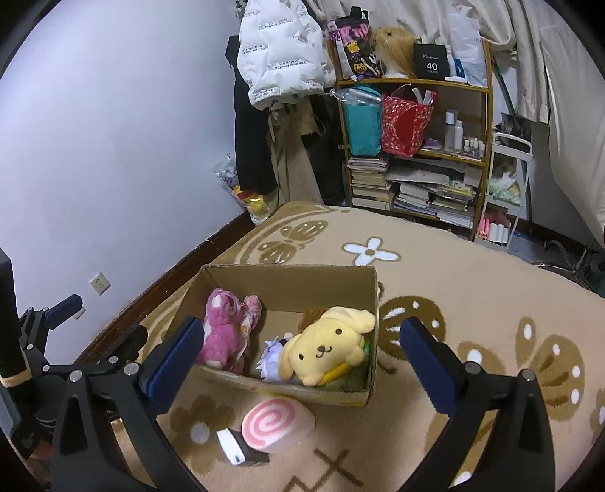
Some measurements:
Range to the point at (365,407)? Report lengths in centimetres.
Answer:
around 23.6cm
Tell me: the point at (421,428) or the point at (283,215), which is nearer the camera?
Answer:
the point at (421,428)
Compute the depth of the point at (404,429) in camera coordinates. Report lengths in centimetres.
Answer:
around 20.0cm
